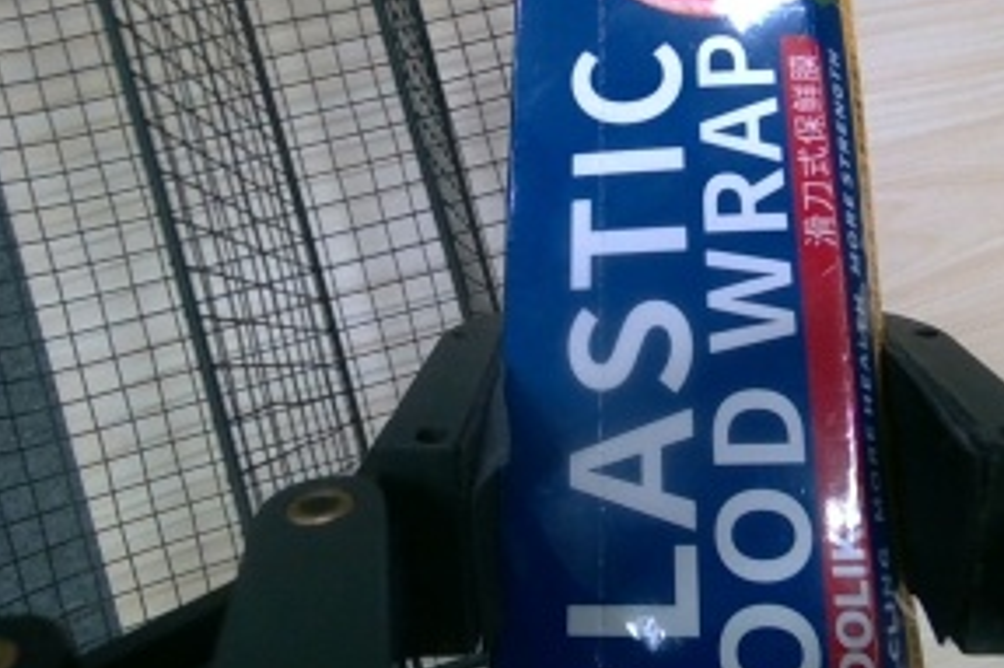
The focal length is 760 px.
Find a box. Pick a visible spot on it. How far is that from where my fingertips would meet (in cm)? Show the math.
Where the fingertips would meet: at (677, 372), depth ≈ 11.4 cm
Box: at (708, 606), depth ≈ 7.8 cm
Forward = object depth − fingertip depth = 7.8 − 11.4 = -3.6 cm
Right of the fingertips ≈ 0.0 cm
Down from the fingertips ≈ 2.2 cm
Total distance = √(forward² + right² + down²) = √((-3.6)² + 0.0² + 2.2²) = 4.2 cm
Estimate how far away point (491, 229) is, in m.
0.351
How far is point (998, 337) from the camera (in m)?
0.377
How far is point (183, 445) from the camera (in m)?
0.337
